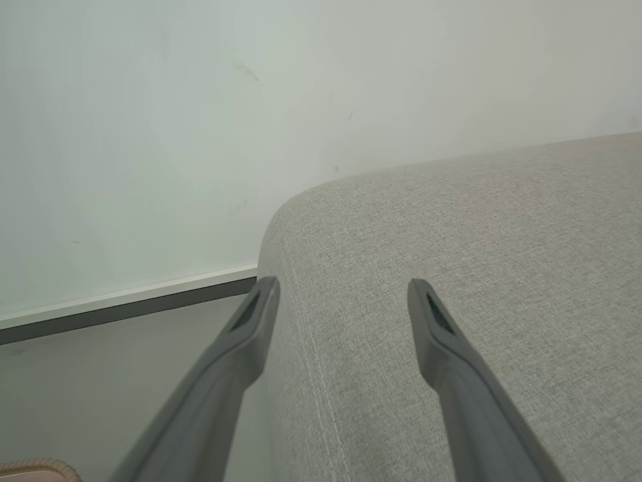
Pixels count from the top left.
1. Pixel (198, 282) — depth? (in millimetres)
approx. 681 mm
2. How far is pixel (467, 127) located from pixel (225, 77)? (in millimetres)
approx. 446 mm
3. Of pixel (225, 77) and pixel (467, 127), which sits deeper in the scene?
pixel (467, 127)
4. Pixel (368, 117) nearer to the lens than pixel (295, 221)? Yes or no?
no
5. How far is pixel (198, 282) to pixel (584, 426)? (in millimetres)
approx. 668 mm
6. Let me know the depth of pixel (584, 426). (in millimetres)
approx. 122 mm
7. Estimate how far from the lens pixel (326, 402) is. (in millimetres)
approx. 178 mm
